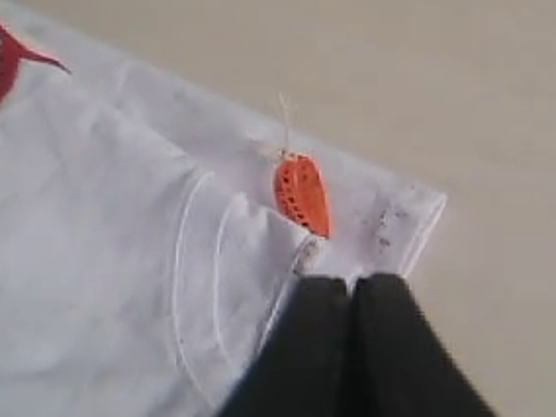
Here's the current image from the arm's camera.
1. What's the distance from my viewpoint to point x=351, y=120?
45.8 centimetres
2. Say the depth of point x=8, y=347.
41.2 centimetres
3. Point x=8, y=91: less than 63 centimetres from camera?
yes
